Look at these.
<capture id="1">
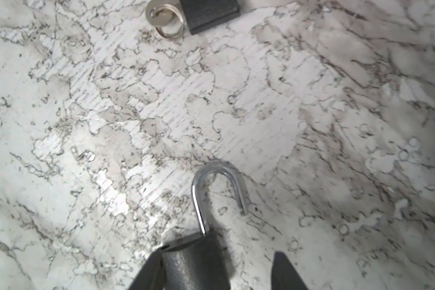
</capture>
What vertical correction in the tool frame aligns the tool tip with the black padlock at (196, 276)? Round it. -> Down 4 cm
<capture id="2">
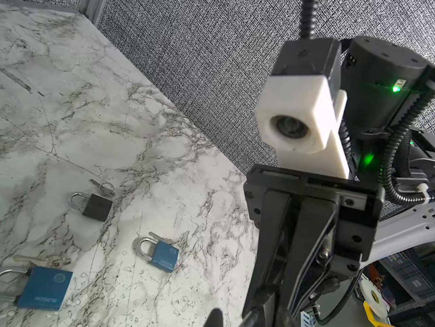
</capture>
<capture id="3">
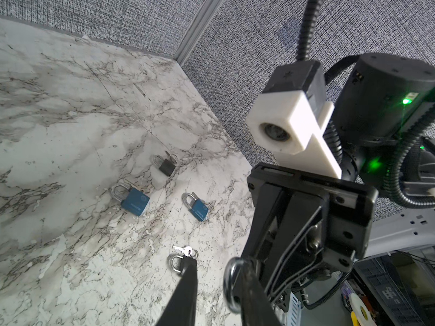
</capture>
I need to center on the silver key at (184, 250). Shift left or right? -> Left
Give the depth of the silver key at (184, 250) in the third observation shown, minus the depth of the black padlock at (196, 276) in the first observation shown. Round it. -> 21 cm
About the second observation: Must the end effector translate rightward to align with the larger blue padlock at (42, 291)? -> No
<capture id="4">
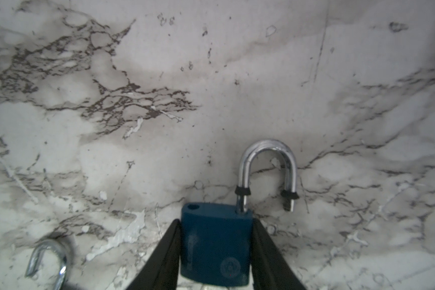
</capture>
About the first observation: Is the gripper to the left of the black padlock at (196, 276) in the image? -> No
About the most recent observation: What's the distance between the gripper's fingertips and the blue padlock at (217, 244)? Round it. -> 1 cm
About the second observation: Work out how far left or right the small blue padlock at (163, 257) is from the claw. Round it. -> Left 12 cm
